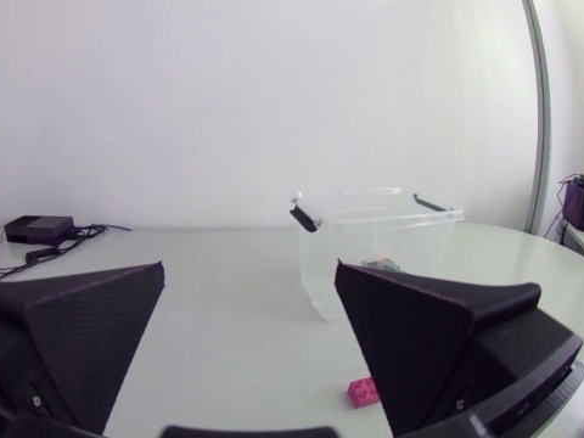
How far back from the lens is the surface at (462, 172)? About 0.909 metres
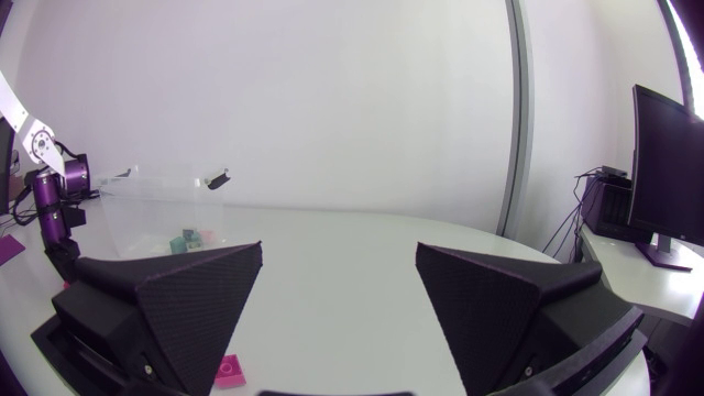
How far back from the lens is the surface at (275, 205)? About 0.806 metres
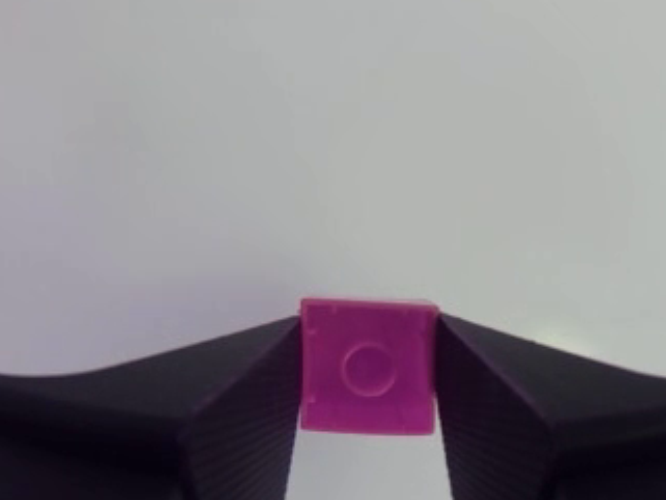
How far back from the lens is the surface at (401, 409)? About 0.112 metres
